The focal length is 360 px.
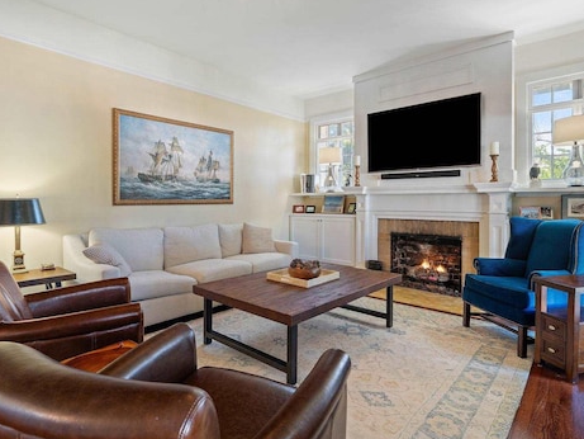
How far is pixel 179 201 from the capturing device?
4.32 m

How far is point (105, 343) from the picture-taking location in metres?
1.87

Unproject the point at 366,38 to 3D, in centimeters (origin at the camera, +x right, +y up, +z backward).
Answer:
(81, 197, -377)

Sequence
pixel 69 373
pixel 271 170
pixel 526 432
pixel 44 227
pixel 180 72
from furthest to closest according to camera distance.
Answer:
pixel 271 170
pixel 180 72
pixel 44 227
pixel 526 432
pixel 69 373

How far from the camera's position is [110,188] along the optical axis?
3.76 meters

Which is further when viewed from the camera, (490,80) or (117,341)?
(490,80)

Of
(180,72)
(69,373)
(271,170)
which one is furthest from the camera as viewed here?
(271,170)

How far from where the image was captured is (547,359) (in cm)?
235

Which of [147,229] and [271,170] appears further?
[271,170]

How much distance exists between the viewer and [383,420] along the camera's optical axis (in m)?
1.86

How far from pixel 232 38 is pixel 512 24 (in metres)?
2.90

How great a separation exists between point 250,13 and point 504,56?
2735 millimetres

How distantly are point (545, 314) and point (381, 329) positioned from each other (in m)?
1.21

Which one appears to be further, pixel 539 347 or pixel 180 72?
pixel 180 72

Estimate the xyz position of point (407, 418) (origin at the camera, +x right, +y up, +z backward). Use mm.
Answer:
(599, -1023, -1882)

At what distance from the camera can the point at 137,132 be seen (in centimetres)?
391

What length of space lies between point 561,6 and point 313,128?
143 inches

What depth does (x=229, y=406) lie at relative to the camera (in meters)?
1.26

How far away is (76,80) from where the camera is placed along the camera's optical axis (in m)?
3.45

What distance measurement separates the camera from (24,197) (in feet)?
10.4

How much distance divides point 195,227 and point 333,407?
353cm

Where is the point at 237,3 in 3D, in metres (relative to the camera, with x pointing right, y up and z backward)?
(-0.49, 1.94, -3.11)

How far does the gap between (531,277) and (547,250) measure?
488mm
